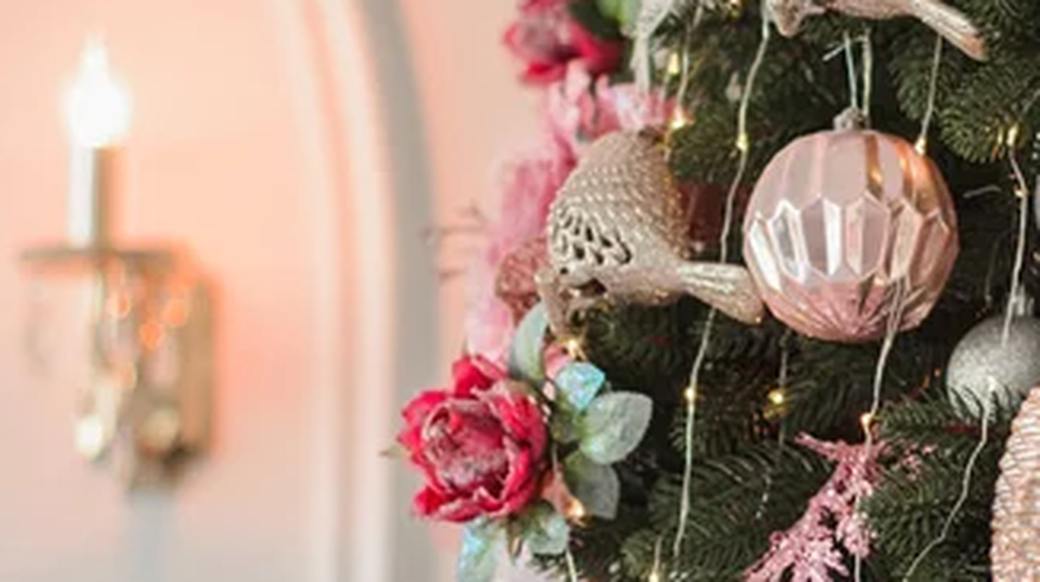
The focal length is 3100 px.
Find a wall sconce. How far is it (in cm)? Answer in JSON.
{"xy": [128, 306], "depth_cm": 204.7}
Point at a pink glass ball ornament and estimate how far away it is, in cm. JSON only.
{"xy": [850, 236], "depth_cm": 118.2}
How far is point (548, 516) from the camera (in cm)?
130.5
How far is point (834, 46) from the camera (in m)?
1.280
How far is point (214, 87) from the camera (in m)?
2.091
